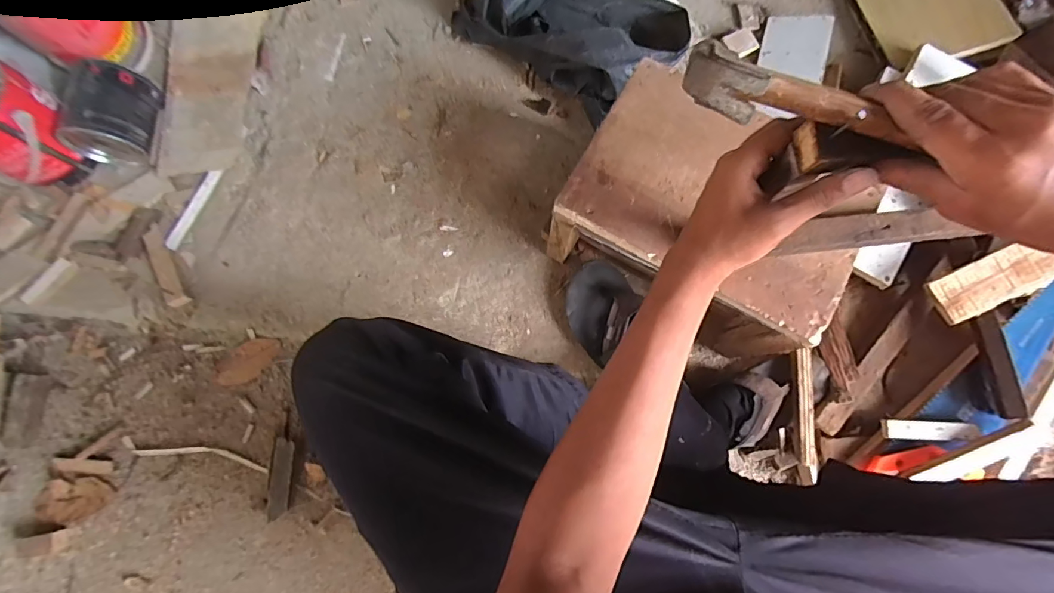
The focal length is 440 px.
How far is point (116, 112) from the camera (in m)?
0.670
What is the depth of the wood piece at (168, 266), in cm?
69.6
